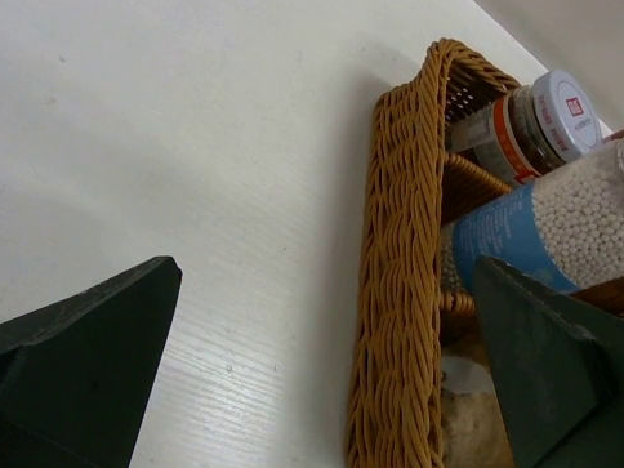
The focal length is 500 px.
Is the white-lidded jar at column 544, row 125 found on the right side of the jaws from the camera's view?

yes

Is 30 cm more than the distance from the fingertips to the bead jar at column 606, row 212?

yes

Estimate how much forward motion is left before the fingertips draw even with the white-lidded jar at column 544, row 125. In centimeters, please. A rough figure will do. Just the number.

14

